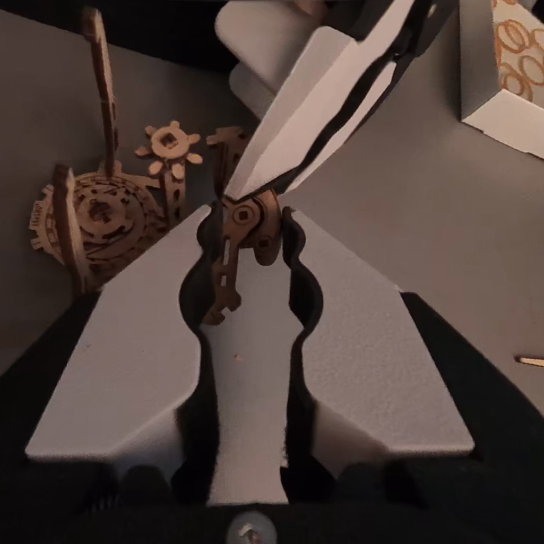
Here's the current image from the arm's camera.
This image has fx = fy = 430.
Seen from the camera, of the loose cog @ (170, 143) and the rounded plate @ (254, 226) the further one is the rounded plate.
In camera coordinates, the grey table @ (439, 284) has a depth of 23.3 centimetres.
Comparing how far point (312, 210) and point (399, 104) are from the camera, the farther is point (399, 104).
The grey table @ (439, 284) and the rounded plate @ (254, 226) are 13.1 centimetres apart.
